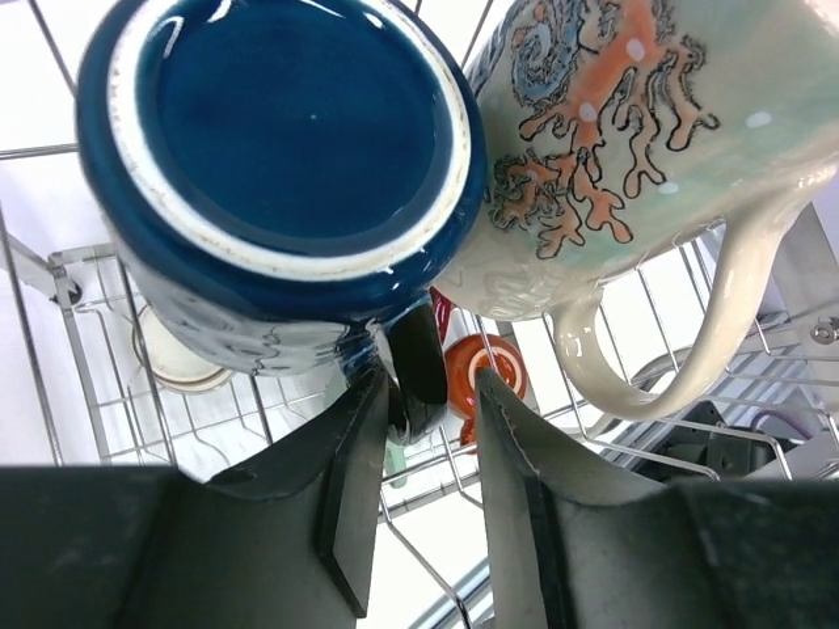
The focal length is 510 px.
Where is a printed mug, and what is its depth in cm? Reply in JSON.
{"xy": [648, 121], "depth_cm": 9.7}
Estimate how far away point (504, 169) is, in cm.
13.1
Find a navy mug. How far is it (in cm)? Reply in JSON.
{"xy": [283, 151], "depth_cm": 9.8}
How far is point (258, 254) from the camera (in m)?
0.09
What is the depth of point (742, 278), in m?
0.12
